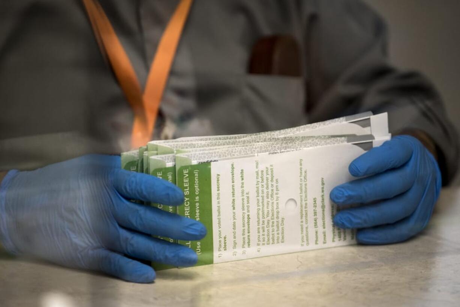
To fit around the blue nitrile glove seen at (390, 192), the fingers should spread 0.096 meters.
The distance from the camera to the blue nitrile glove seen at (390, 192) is 0.605 meters.
